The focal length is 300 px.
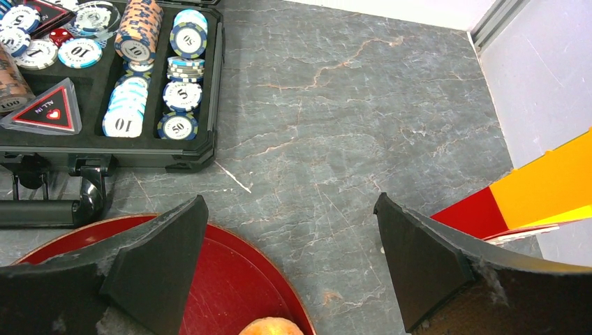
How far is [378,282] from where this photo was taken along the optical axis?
0.309m

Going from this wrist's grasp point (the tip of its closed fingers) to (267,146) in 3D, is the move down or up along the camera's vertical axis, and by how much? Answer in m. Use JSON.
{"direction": "up", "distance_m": 0.042}

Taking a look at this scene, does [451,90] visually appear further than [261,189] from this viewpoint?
Yes

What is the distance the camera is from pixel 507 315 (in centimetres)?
6.0

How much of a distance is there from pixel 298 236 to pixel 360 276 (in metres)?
0.075

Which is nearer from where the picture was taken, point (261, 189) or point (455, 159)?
point (261, 189)

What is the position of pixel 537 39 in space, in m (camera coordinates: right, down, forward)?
(0.362, -0.192, 0.445)

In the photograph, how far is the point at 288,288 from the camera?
27.2 cm

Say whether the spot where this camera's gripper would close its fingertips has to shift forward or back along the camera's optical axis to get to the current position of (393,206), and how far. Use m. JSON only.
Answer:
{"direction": "back", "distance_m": 0.023}

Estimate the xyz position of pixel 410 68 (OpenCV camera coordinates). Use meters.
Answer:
(0.176, -0.153, 0.456)

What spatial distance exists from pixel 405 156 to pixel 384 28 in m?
0.235

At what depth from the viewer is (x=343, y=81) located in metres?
0.423

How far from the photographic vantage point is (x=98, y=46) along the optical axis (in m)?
0.317

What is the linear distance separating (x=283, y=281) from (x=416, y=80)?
1.139 feet

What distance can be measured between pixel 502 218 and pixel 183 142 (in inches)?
10.55

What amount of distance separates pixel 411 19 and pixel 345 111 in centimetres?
24.8

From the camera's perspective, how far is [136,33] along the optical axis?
311 millimetres

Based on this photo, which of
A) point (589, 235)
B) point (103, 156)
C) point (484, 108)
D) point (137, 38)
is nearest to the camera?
point (103, 156)

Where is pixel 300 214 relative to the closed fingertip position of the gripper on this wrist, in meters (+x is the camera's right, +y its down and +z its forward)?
(0.008, 0.033, 0.178)

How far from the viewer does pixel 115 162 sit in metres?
0.284

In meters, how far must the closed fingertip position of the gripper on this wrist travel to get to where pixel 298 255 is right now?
0.175

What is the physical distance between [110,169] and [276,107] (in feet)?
0.656

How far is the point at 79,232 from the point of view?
10.35 inches

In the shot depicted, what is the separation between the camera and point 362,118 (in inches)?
15.70

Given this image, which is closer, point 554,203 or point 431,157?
point 554,203

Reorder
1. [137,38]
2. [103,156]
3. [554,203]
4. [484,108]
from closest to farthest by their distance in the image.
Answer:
[554,203] < [103,156] < [137,38] < [484,108]

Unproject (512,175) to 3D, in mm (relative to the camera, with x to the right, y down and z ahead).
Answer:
(139, 4, 190)
